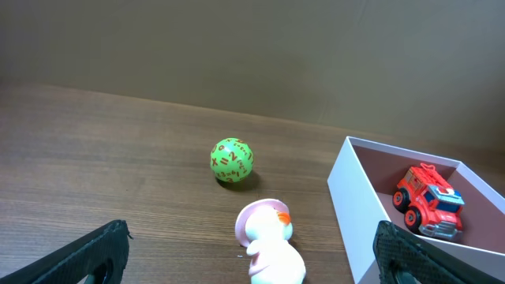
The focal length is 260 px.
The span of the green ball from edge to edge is 0.060 m.
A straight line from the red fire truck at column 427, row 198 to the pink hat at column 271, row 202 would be 0.230 m long.
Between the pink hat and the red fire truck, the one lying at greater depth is the red fire truck.
